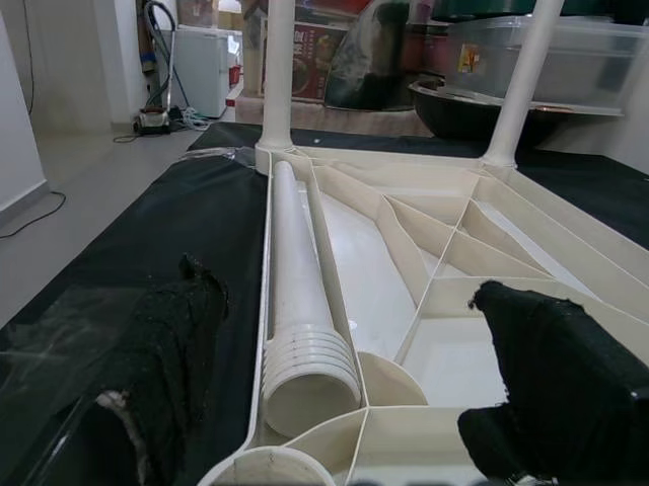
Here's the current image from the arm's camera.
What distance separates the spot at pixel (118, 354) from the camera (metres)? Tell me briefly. Maybe 0.064 m.
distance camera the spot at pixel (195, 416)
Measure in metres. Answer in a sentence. It's roughly 0.080 m from the lens.
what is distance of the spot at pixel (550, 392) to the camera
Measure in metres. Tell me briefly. Close to 0.077 m.
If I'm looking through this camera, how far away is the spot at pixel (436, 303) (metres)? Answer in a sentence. I'd say 0.305 m.
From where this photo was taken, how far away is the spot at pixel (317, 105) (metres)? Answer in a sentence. That's 1.082 m.
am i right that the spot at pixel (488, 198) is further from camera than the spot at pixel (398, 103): no
